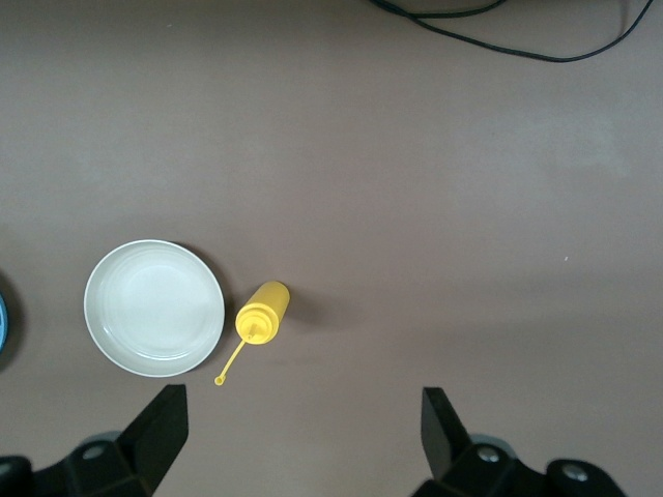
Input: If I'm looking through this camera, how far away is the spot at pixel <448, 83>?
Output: 54.5 cm
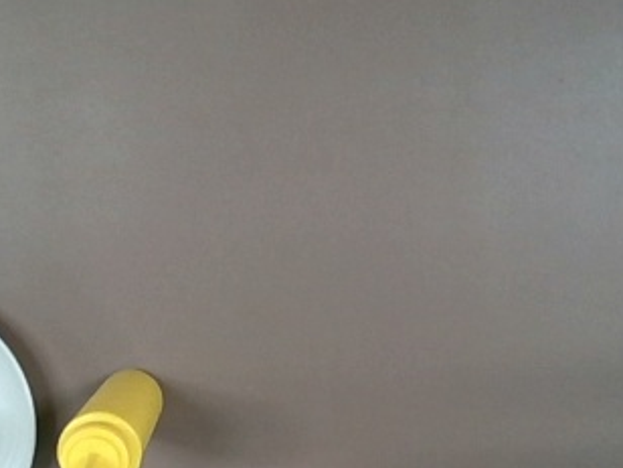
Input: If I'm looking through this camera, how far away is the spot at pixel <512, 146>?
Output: 57.9 cm
